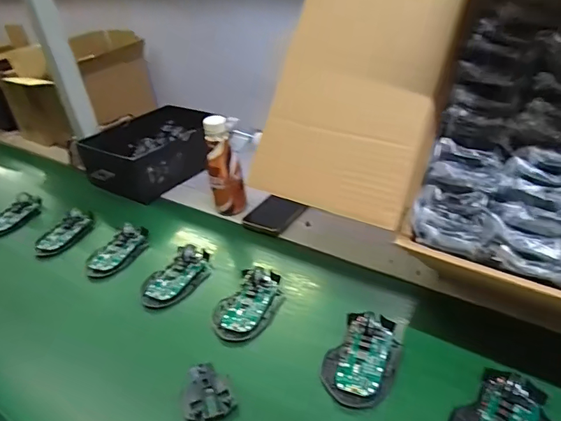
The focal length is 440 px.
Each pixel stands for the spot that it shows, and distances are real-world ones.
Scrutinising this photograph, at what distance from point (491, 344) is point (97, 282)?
60.8cm

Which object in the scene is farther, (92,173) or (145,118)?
(145,118)

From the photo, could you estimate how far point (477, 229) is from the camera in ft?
1.460

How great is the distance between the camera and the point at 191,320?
1.984ft

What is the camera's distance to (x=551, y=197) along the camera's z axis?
0.417 m

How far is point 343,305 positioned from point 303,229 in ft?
0.555

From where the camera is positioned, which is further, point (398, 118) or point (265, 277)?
point (265, 277)

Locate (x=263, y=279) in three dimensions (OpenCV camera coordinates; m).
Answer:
(-0.022, 0.091, 0.583)

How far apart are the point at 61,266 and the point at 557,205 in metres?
0.673

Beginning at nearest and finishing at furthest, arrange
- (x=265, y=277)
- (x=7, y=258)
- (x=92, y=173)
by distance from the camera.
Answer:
(x=265, y=277)
(x=7, y=258)
(x=92, y=173)

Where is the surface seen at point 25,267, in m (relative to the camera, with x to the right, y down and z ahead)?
(-0.397, 0.089, 0.694)

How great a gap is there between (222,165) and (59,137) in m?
0.561

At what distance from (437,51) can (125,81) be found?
0.814m

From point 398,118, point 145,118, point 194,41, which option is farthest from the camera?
point 194,41

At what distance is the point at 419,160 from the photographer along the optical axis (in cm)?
46.0

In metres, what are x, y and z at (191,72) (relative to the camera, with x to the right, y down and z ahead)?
(-0.220, -0.341, 1.104)

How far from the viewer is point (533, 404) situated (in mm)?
411

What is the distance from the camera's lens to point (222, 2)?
100.8 centimetres

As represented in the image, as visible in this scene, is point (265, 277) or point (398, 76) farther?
point (265, 277)

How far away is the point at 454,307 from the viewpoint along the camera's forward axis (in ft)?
2.405

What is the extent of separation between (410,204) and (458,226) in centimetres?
5.2

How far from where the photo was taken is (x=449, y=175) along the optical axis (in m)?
0.456

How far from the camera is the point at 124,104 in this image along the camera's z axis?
1.079m
